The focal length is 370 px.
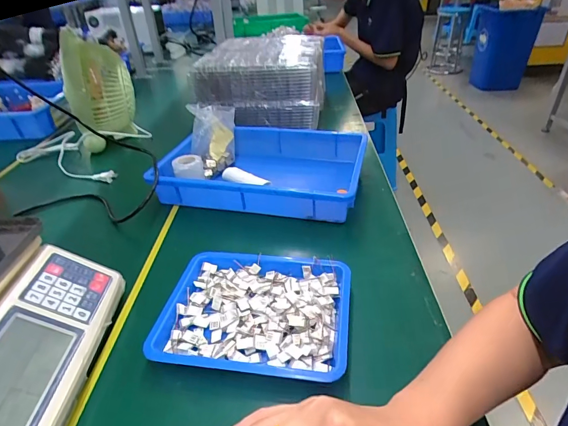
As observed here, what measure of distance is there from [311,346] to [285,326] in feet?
0.123

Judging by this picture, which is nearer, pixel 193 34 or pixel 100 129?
pixel 100 129

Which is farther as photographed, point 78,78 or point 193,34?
point 193,34

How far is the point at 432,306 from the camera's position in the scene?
45.0cm

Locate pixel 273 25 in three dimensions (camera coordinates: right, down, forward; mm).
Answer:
(-58, -1045, 2086)

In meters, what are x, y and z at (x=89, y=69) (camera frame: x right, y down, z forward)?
(-0.436, -0.323, 0.847)

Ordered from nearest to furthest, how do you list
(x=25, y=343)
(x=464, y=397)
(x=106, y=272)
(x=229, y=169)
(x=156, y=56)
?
(x=464, y=397), (x=25, y=343), (x=106, y=272), (x=229, y=169), (x=156, y=56)

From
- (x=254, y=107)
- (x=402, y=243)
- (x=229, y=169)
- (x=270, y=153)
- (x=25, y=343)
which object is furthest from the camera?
(x=254, y=107)

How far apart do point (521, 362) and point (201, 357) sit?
0.986ft

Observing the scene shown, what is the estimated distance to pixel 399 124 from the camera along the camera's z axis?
6.399 feet

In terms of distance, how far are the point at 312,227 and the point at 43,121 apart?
31.44 inches

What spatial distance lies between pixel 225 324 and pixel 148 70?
140.1 cm

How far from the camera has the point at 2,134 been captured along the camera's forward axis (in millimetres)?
949

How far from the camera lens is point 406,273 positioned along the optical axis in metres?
0.506

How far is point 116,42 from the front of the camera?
155.8 centimetres

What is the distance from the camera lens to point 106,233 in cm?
62.9

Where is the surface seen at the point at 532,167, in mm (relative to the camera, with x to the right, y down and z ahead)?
(1511, -274, 2239)

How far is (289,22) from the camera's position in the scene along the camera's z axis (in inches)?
80.13

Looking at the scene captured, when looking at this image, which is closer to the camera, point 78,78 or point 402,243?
point 402,243

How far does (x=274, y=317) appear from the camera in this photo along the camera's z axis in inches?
17.28

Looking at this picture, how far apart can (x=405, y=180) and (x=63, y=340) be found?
2058 millimetres

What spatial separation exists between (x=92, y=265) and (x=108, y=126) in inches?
19.97

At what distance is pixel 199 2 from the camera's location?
2.520 m
